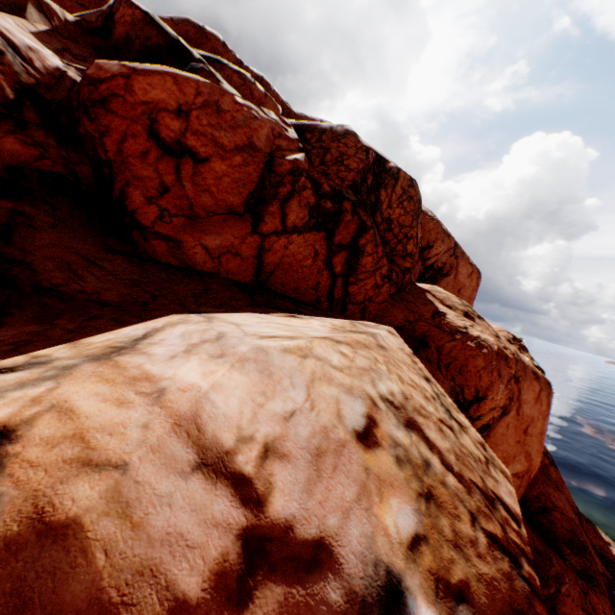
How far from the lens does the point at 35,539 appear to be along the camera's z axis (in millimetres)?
1758

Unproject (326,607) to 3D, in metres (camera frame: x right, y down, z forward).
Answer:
(0.14, 2.18, 2.23)

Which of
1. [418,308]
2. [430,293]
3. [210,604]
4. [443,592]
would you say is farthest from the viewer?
[430,293]

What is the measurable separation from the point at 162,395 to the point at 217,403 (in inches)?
20.5

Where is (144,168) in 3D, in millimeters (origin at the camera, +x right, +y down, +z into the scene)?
(-4862, -4145, 9180)

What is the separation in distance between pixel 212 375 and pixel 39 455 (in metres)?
1.47

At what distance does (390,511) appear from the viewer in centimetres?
308

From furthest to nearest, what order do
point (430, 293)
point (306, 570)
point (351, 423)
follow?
point (430, 293)
point (351, 423)
point (306, 570)

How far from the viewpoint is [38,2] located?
12.7 metres

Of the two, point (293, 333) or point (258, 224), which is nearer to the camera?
point (293, 333)

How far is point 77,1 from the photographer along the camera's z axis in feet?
64.1

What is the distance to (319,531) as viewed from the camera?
2623 mm

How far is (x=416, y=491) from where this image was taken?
11.3 feet

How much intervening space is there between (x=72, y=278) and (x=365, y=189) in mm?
10958

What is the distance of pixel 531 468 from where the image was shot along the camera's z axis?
20.0 meters

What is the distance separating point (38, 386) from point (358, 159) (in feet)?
42.6

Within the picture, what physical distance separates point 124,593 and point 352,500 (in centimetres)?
195

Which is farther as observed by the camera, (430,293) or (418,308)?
(430,293)

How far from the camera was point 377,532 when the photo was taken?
9.35 feet

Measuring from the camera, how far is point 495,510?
390 centimetres

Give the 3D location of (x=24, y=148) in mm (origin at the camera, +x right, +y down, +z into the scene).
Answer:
(-7952, -4469, 8641)

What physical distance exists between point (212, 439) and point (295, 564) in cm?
116

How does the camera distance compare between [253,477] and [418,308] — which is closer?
[253,477]
